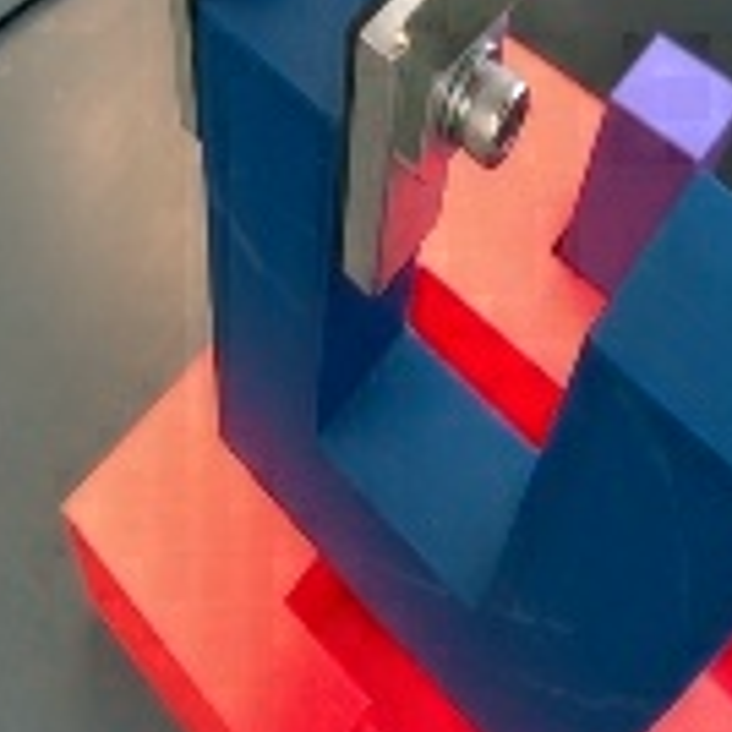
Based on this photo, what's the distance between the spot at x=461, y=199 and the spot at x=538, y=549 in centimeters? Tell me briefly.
The real-world distance between the spot at x=461, y=199 and the spot at x=538, y=549 is approximately 18.9 centimeters.
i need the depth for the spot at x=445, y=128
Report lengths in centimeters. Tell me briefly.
The estimated depth of the spot at x=445, y=128 from the camera is 11.7 centimeters.
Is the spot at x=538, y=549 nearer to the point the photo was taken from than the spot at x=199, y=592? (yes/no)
yes
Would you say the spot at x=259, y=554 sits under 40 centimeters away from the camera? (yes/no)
yes
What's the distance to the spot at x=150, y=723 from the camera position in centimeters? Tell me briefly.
Looking through the camera, the spot at x=150, y=723 is about 27.4 centimeters away.
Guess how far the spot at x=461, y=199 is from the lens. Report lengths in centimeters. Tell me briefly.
The spot at x=461, y=199 is at a depth of 31.6 centimeters.
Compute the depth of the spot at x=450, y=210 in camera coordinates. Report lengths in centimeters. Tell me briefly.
From the lens, the spot at x=450, y=210 is about 31.3 centimeters away.
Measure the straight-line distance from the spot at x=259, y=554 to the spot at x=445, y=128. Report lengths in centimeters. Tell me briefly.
The spot at x=259, y=554 and the spot at x=445, y=128 sit about 15.0 centimeters from each other.
